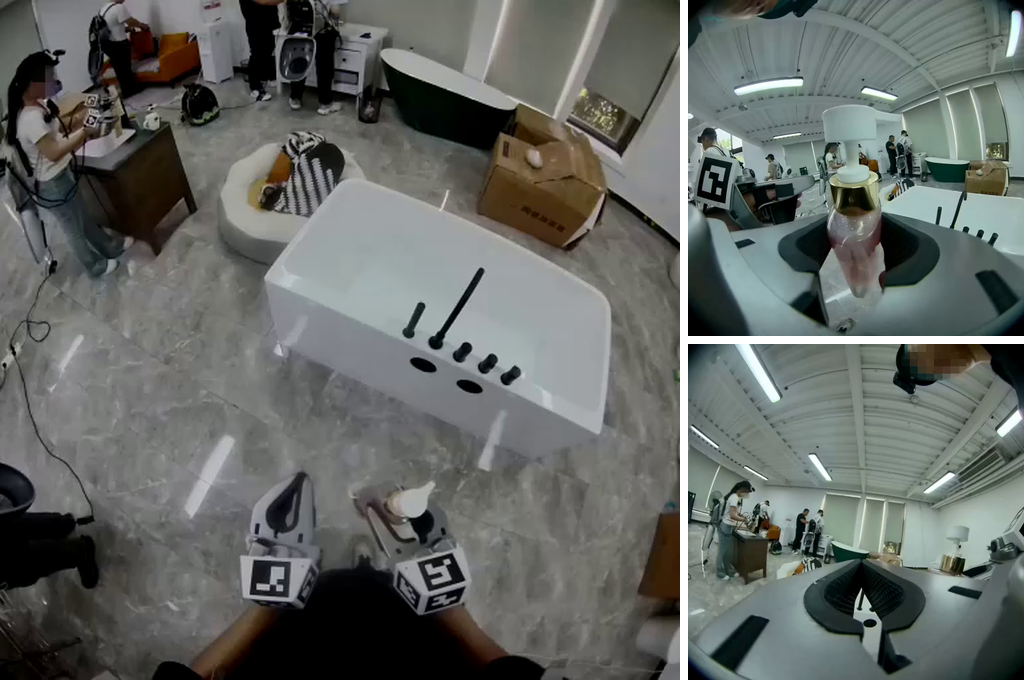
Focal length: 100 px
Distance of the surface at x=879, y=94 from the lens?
1.97 meters
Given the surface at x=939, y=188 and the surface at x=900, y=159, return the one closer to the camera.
the surface at x=939, y=188
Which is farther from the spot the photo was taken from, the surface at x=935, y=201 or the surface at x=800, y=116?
the surface at x=800, y=116
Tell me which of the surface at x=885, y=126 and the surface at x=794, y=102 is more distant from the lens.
the surface at x=885, y=126
